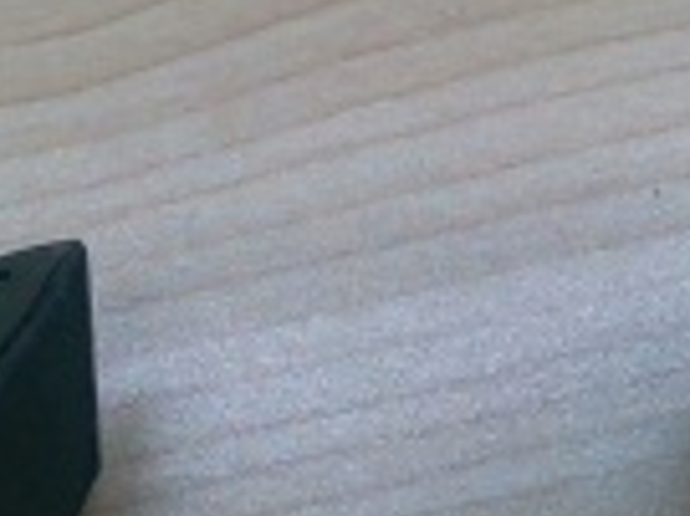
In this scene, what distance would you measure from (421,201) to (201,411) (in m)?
0.034

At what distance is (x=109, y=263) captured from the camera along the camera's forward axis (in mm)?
120

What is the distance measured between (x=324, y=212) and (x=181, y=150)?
1.8 cm

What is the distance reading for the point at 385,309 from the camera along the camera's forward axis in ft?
0.387

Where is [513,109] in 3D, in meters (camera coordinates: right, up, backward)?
(0.020, 0.017, -0.131)

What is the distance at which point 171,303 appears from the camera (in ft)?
0.387

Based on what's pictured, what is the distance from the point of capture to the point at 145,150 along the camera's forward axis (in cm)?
12.7

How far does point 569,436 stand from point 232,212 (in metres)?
0.044

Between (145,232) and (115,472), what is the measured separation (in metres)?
0.027

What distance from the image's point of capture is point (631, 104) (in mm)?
132

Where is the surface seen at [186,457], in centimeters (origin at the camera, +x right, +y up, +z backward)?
(-1.6, -2.0, -11.0)

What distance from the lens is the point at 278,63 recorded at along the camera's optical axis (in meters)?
0.133

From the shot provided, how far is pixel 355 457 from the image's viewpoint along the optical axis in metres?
0.110

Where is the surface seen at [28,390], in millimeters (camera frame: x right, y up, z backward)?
(-22, -9, -78)

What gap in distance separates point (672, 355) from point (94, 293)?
61 mm

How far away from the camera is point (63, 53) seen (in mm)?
133

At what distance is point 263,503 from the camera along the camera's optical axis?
10.8 centimetres
